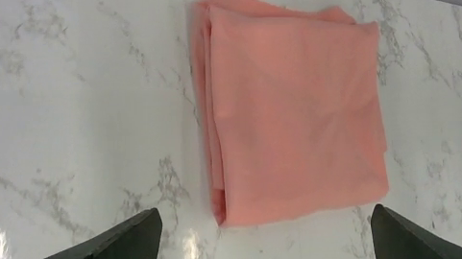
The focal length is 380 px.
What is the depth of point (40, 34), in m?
0.325
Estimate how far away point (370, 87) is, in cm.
46.7
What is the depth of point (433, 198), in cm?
56.4
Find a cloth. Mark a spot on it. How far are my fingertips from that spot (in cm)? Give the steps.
Where the fingertips would meet: at (264, 215), depth ≈ 14.9 cm
Cloth: at (285, 78), depth ≈ 40.6 cm
Forward = object depth - fingertip depth = 40.6 - 14.9 = 25.7 cm
Right of the fingertips ≈ 2.0 cm
Down from the fingertips ≈ -11.6 cm
Total distance = √(forward² + right² + down²) = √(25.7² + 2.0² + (-11.6)²) = 28.3 cm
